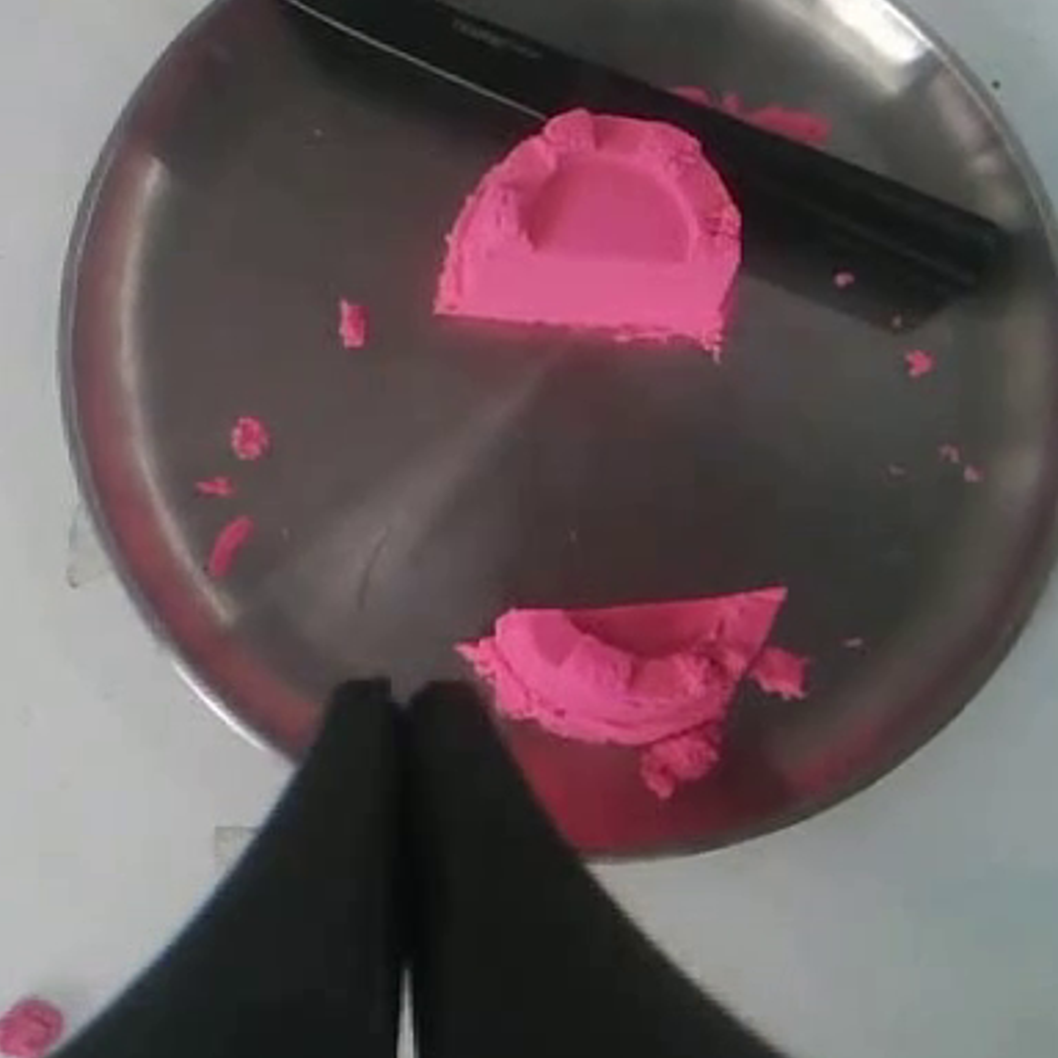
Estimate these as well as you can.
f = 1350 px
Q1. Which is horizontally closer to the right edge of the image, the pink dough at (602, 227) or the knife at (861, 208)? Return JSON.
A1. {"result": "the knife"}

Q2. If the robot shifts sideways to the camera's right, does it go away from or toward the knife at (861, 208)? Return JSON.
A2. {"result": "toward"}

